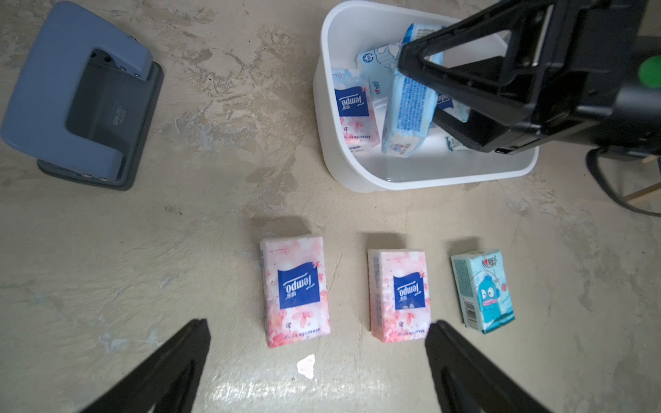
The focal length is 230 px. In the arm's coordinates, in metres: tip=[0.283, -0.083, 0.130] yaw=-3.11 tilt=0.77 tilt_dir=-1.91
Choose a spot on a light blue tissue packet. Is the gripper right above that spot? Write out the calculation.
Light blue tissue packet: at (406, 107)
Spot straight below the gripper: (282, 299)
Gap right in the picture ≈ 0.076 m
Gap up in the picture ≈ 0.129 m
Picture right, in the arm's axes = (cos(yaw), sin(yaw)) = (cos(-3.11), sin(-3.11)) = (-1.000, -0.032)
Picture up, in the arm's axes = (-sin(yaw), cos(yaw)) = (0.032, -1.000)
Move = gap right × picture right + gap up × picture up = 0.076 × (-1.000, -0.032) + 0.129 × (0.032, -1.000) = (-0.072, -0.131) m
New position = tip + move = (0.283, -0.083) + (-0.072, -0.131) = (0.211, -0.214) m
Length of the move = √((-0.072)² + (-0.131)²) = 0.149 m
Lined up (within 0.02 m)? 0.149 ≥ 0.02, so no
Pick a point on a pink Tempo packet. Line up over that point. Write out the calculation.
Pink Tempo packet: at (354, 107)
Spot straight below the gripper: (282, 299)
Gap right in the picture ≈ 0.062 m
Gap up in the picture ≈ 0.160 m
Picture right, in the arm's axes = (cos(yaw), sin(yaw)) = (cos(-3.11), sin(-3.11)) = (-1.000, -0.032)
Picture up, in the arm's axes = (-sin(yaw), cos(yaw)) = (0.032, -1.000)
Move = gap right × picture right + gap up × picture up = 0.062 × (-1.000, -0.032) + 0.160 × (0.032, -1.000) = (-0.057, -0.162) m
New position = tip + move = (0.283, -0.083) + (-0.057, -0.162) = (0.226, -0.245) m
Length of the move = √((-0.057)² + (-0.162)²) = 0.172 m
Lined up before the move (within 0.02 m)? 0.172 ≥ 0.02, so no
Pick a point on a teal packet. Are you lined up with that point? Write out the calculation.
Teal packet: at (482, 292)
Spot straight below the gripper: (282, 299)
Gap right in the picture ≈ 0.205 m
Gap up in the picture ≈ -0.003 m
Picture right, in the arm's axes = (cos(yaw), sin(yaw)) = (cos(-3.11), sin(-3.11)) = (-1.000, -0.032)
Picture up, in the arm's axes = (-sin(yaw), cos(yaw)) = (0.032, -1.000)
Move = gap right × picture right + gap up × picture up = 0.205 × (-1.000, -0.032) + (-0.003) × (0.032, -1.000) = (-0.205, -0.004) m
New position = tip + move = (0.283, -0.083) + (-0.205, -0.004) = (0.078, -0.087) m
Length of the move = √((-0.205)² + (-0.004)²) = 0.205 m
Lined up (within 0.02 m)? 0.205 ≥ 0.02, so no
